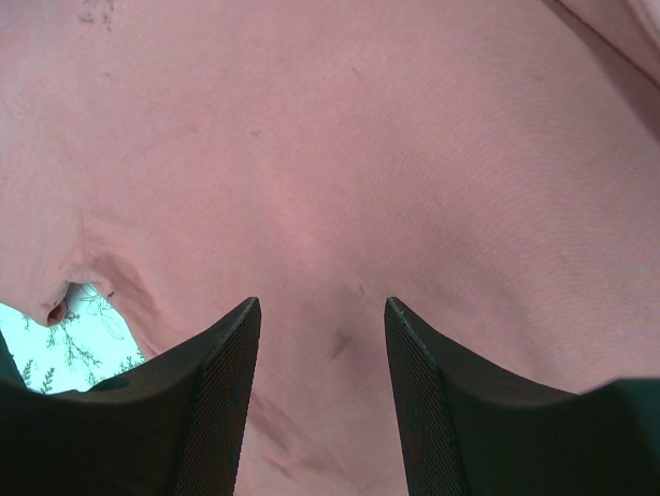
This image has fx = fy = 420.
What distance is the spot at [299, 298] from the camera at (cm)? About 20.8 centimeters
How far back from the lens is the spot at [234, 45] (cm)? About 22.3 centimeters
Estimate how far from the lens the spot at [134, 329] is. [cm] About 23.9 centimeters
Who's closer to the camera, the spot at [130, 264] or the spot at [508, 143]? The spot at [508, 143]
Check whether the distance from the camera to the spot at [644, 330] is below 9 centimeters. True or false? False
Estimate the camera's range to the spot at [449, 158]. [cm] About 18.6 centimeters
